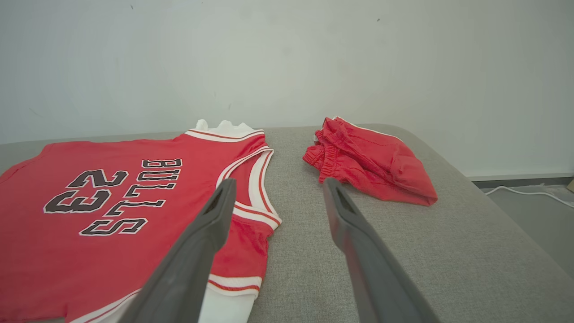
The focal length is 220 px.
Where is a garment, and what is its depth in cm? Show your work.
Position in the image: (357, 155)
Edges: (315, 144), (432, 185)
Size in pixels = √((432 - 315)² + (185 - 144)²) = 124 px
True size ≈ 16.2 cm
Distance = focal length · true size / size in pixels = 220 · 16.2 / 124 = 28.7 cm
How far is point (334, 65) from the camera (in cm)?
55.6
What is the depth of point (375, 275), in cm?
6.1
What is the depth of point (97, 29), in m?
0.484
